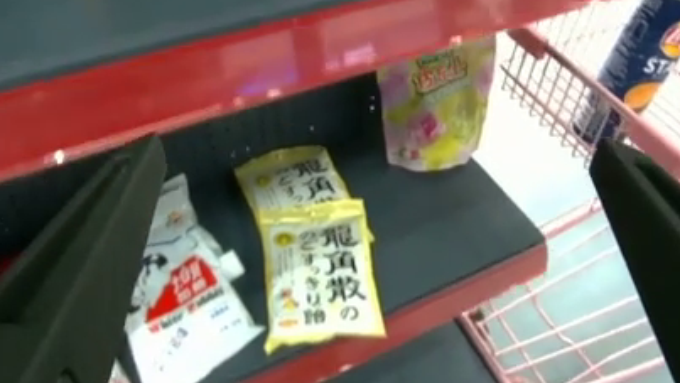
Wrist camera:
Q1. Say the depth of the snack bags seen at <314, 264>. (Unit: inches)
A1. 26 inches, roughly.

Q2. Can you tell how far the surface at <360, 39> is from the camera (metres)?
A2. Close to 0.32 metres.

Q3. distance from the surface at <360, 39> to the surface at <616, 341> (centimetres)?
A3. I get 109 centimetres.

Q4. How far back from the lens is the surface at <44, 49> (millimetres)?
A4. About 280 millimetres.

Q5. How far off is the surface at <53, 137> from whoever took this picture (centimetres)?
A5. Approximately 28 centimetres.

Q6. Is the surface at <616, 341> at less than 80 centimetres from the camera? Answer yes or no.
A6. no

